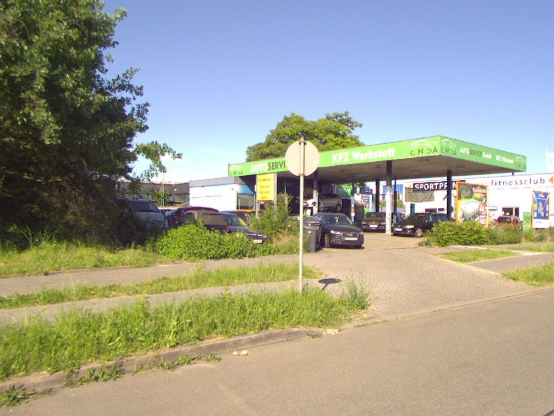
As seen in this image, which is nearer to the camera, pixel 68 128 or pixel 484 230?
pixel 68 128

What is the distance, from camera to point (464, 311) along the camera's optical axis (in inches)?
356

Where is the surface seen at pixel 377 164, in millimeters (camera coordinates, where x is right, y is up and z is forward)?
(7314, 3030, 36613)

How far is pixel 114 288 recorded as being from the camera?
31.2 feet

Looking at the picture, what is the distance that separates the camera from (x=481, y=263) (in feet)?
58.6

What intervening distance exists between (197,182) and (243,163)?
6558 millimetres

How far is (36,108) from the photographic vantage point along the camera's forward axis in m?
10.7

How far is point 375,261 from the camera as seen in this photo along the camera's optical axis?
1678 cm

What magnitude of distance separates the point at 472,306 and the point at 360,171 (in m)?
31.7

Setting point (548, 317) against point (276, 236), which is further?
point (276, 236)

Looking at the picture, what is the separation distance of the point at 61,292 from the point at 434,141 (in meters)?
24.8

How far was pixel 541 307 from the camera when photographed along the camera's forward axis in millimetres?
9568

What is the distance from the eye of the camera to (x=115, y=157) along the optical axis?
43.7 feet

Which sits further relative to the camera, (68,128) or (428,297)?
(68,128)

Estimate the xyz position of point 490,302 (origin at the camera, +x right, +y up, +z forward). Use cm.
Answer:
(426, -183, 1001)

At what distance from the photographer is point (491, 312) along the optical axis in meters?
8.83

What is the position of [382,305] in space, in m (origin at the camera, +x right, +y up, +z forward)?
(1.93, -1.74, 9.15)

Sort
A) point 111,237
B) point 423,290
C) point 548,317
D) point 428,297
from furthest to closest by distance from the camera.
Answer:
point 111,237
point 423,290
point 428,297
point 548,317

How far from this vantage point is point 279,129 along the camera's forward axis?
60.2 m

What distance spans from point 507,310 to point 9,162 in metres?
19.5

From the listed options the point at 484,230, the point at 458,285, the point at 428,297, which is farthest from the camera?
the point at 484,230

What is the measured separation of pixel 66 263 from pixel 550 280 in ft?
43.1

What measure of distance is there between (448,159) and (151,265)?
1036 inches
